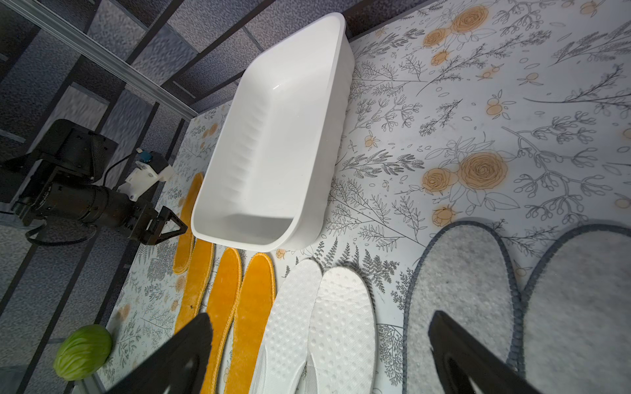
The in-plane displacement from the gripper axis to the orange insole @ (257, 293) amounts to 9 cm to the left and 17 cm down.
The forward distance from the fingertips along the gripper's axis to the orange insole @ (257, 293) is 17 cm.
